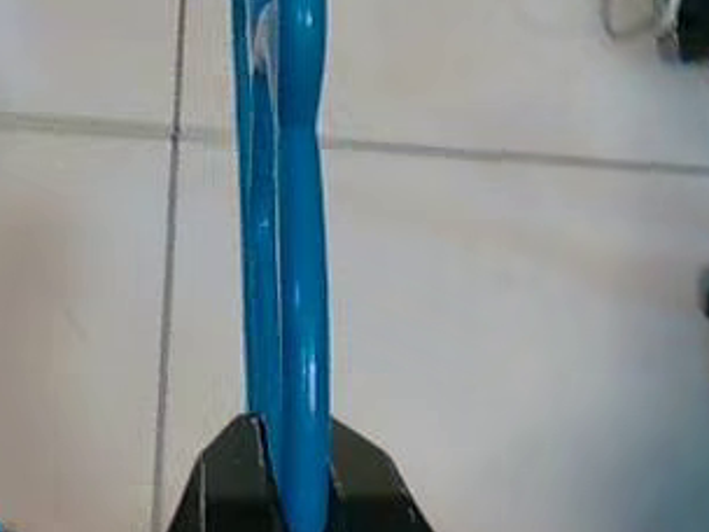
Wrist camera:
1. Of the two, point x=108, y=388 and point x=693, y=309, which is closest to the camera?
Looks like point x=108, y=388.
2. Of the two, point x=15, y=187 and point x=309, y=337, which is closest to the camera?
Looks like point x=309, y=337.
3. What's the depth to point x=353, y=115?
Maybe 70.1 cm.
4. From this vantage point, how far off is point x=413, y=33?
It's roughly 71.7 cm from the lens.
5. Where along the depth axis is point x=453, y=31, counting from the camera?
Approximately 72.4 cm.
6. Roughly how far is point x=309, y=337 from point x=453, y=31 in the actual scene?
Roughly 67.3 cm.
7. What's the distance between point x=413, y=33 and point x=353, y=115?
It comes to 7.7 cm.
